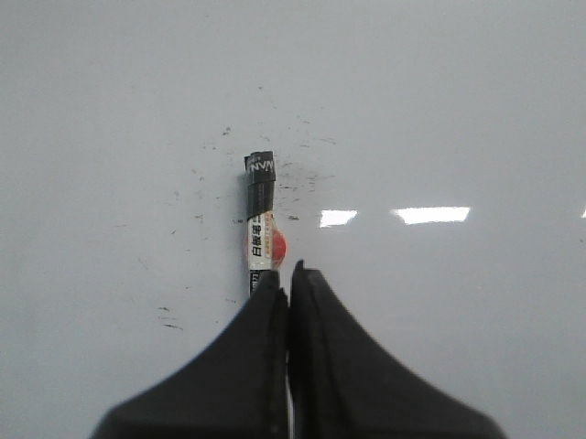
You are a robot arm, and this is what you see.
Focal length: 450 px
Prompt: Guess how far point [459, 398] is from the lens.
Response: 31.9 centimetres

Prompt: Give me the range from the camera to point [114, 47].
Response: 33.9 centimetres

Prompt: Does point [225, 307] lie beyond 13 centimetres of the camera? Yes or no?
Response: yes

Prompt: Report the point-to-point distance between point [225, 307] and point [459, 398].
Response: 17.7 centimetres

